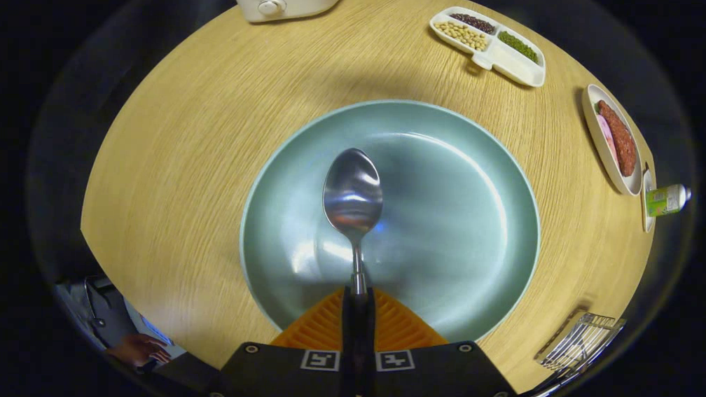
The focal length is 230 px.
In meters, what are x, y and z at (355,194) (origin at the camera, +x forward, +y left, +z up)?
(0.150, -0.002, 0.003)

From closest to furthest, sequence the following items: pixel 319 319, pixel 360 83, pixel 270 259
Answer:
pixel 319 319
pixel 270 259
pixel 360 83

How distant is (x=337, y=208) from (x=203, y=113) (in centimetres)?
18.7

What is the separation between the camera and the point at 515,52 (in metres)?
0.187

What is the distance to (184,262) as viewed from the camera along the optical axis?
0.541ft

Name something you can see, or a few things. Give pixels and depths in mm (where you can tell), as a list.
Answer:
- wire cutlery holder [578,343]
- round light wooden table [201,133]: 184 mm
- shiny metal spoon [353,196]: 150 mm
- white oval dish [611,140]
- small green-labelled bottle [667,199]
- white divided dish [492,47]: 187 mm

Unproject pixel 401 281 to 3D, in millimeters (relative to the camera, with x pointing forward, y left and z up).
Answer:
(158, -36, -71)

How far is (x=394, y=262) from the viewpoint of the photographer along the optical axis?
16.0 centimetres

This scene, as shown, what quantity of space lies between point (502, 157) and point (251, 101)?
0.753ft

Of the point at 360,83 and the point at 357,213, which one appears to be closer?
the point at 357,213

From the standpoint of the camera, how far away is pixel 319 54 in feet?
0.661

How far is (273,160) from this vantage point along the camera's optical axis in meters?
0.140

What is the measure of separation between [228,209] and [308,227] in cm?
7.5

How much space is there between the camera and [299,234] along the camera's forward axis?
0.517 feet

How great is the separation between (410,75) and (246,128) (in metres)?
0.170

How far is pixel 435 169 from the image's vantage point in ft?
0.547

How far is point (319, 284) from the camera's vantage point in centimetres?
15.2

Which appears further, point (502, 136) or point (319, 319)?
point (502, 136)
